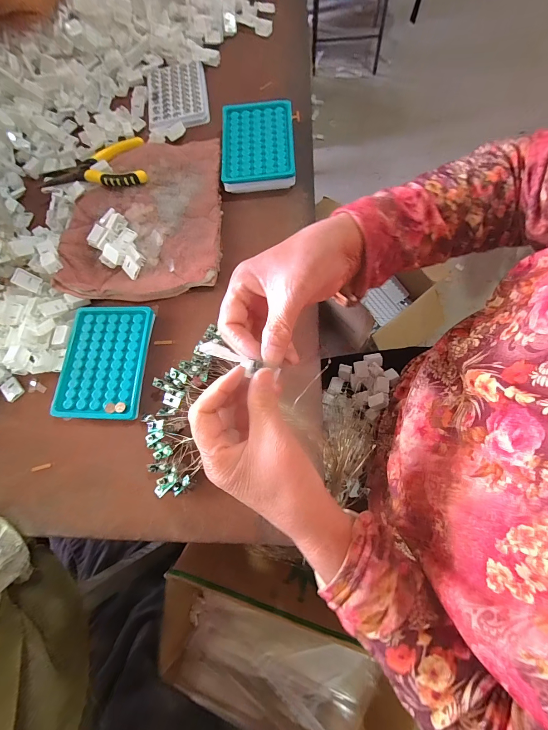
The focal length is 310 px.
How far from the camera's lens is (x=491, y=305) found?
25.9cm

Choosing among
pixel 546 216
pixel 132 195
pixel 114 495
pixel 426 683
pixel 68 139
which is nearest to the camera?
pixel 426 683

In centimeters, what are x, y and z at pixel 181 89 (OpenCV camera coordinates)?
(-14.5, -43.4, 49.1)

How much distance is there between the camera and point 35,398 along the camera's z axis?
372mm

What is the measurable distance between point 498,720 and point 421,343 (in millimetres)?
1072

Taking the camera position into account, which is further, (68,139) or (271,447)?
(68,139)

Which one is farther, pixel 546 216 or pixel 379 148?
pixel 379 148

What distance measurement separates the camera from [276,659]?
0.654 meters

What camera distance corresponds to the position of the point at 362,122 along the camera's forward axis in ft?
4.682

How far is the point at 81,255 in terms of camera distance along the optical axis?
1.316 feet

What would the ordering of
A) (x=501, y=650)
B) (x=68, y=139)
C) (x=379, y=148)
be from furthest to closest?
(x=379, y=148) → (x=68, y=139) → (x=501, y=650)

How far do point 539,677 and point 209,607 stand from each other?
0.729 metres

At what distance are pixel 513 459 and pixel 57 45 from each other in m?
0.806

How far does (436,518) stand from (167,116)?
0.623m

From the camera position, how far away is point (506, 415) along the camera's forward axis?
19.7 centimetres

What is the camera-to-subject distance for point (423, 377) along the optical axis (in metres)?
0.303

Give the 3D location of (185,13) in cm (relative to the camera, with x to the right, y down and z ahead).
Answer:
(-14.7, -58.2, 51.7)

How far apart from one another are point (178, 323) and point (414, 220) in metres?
0.275

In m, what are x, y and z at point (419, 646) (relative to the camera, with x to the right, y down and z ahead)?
(0.094, 0.183, 0.203)

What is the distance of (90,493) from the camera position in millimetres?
336

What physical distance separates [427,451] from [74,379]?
37.5cm

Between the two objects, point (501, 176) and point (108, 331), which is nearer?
point (501, 176)

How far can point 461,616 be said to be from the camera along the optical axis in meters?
0.190
